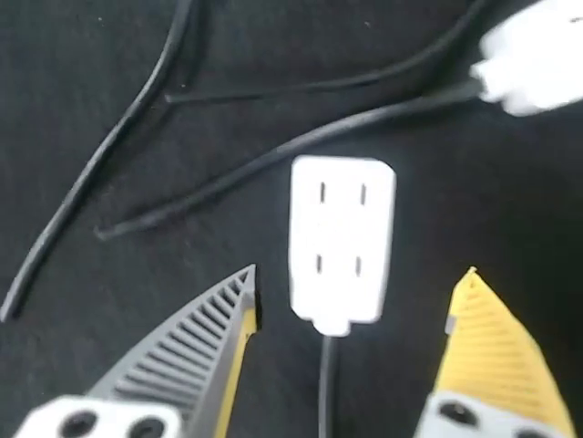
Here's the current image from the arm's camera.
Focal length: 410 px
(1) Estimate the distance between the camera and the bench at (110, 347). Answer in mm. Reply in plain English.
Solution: Estimated at 148 mm.
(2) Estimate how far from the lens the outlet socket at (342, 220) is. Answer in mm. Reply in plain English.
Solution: Depth: 123 mm.
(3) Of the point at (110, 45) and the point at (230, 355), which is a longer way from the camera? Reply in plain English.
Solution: Probably the point at (110, 45).
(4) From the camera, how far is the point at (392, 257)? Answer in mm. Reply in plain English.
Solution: Its depth is about 143 mm.
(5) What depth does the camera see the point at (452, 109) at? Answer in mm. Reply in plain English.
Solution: 138 mm from the camera.
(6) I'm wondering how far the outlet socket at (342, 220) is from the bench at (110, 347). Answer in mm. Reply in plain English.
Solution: Roughly 94 mm in a straight line.
